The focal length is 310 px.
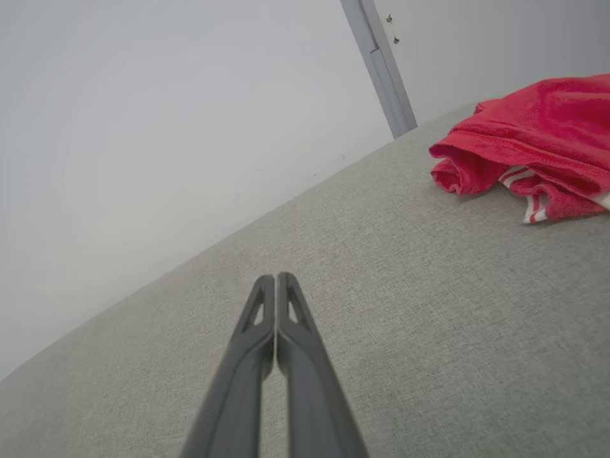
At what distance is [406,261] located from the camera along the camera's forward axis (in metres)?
0.251

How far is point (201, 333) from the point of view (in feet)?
0.969

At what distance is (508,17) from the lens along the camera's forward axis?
650 mm

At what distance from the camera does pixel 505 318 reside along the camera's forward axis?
0.190 m

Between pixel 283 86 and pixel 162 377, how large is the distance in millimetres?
496

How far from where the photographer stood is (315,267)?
0.293 m

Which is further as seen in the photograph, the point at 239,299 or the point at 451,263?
the point at 239,299

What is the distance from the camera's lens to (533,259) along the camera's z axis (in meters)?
0.207

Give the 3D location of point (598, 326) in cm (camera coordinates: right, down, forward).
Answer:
(14.6, 4.9, 16.6)

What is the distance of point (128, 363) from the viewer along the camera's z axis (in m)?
0.315

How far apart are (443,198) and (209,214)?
0.480m

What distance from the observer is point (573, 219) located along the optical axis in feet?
0.706

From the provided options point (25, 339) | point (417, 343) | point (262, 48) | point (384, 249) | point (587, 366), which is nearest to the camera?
point (587, 366)

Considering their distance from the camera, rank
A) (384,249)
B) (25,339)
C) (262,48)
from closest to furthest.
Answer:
(384,249)
(262,48)
(25,339)

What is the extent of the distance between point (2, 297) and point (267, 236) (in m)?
0.707

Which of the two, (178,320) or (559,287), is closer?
(559,287)

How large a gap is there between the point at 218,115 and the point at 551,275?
0.529 m

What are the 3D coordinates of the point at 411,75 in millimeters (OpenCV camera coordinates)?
(215, -313, 661)

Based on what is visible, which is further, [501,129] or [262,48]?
[262,48]

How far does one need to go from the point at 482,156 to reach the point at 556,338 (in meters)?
0.129

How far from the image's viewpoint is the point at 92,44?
46.3 cm

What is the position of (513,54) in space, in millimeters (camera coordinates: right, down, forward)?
(437, -367, 691)

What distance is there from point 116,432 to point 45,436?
12.8 cm
